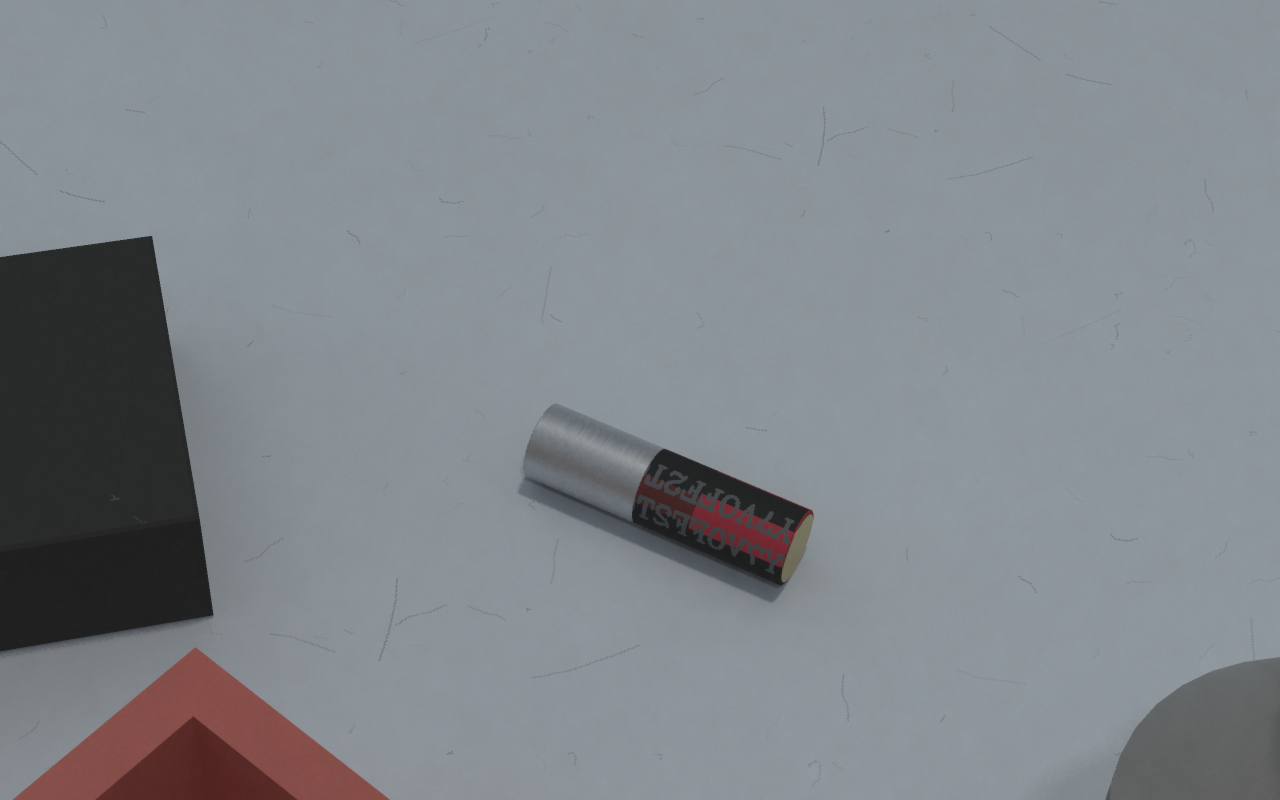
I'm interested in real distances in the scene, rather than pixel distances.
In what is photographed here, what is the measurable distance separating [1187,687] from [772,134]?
0.950 feet

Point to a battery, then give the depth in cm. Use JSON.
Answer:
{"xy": [668, 493], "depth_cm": 56.4}

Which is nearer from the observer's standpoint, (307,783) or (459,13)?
(307,783)

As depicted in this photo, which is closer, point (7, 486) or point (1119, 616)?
point (7, 486)

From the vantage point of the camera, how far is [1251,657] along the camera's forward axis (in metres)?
0.56

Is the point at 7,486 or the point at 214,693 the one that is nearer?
the point at 214,693

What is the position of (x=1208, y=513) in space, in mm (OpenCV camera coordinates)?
(132, 26, 589)

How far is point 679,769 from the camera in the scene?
1.761ft

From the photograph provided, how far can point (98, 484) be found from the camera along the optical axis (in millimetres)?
535

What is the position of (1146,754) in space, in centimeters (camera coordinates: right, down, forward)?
(7.9, 5.5, 39.4)

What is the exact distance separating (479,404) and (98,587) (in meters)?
0.11

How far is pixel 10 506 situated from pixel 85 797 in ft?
0.35

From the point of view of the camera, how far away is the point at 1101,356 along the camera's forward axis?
24.39 inches

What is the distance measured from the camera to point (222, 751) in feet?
1.48

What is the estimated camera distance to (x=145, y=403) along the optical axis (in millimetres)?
550

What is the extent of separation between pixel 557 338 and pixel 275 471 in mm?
78

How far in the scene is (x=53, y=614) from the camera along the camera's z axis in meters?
0.54

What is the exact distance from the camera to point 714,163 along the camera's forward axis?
2.160 ft
